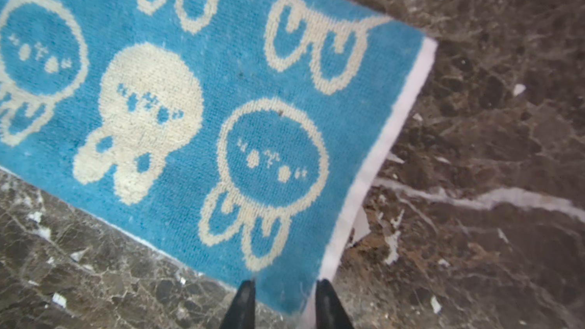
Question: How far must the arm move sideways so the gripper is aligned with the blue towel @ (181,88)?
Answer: 4.3 cm to the left

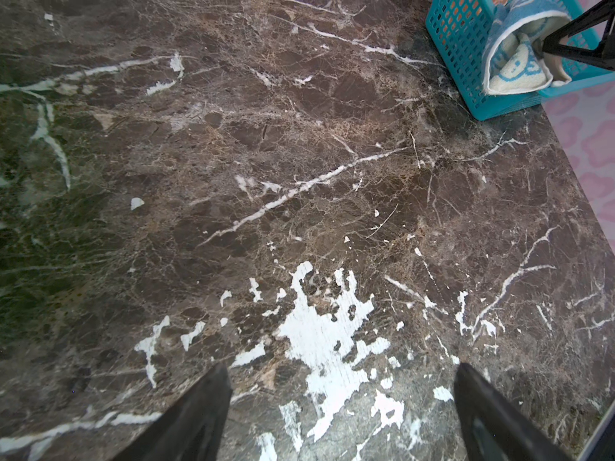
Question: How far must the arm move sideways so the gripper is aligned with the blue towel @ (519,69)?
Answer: 22.7 cm to the right

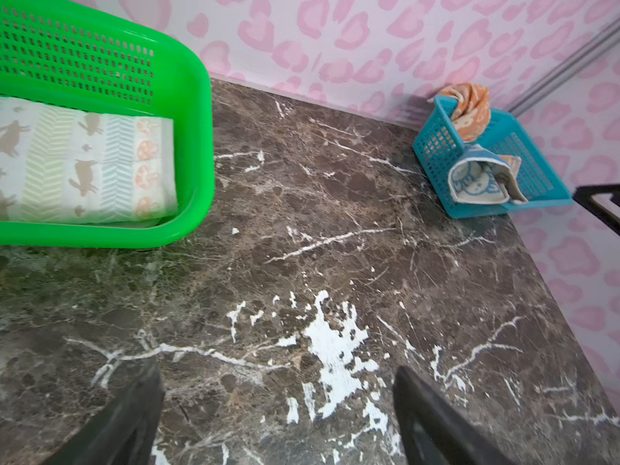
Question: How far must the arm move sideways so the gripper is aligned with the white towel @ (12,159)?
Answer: 25.0 cm to the left

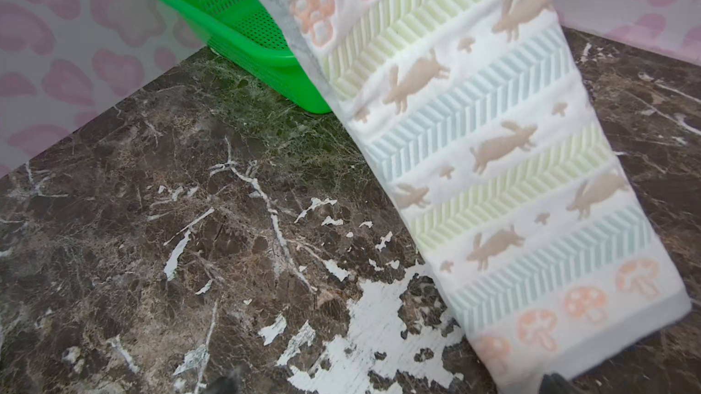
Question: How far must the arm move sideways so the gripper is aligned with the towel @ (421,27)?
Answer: 1.9 cm to the right

